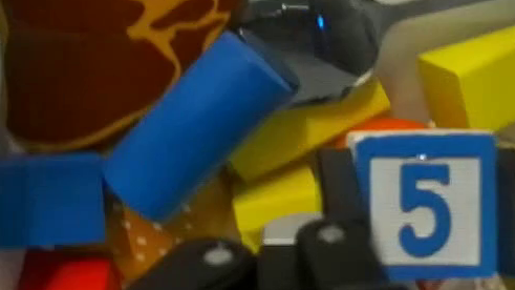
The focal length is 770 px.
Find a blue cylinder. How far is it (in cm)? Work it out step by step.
Pixel: (232, 89)
Opposite edges: (122, 200), (263, 59)
Apparent size = sqrt((263 - 122)**2 + (200 - 59)**2) = 199 px
Actual size ~ 6.0 cm
Distance = focal length * actual size / apparent size = 770 * 6.0 / 199 = 23.2 cm
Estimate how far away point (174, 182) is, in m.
0.23
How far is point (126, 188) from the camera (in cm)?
23.1
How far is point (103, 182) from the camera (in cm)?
25.0
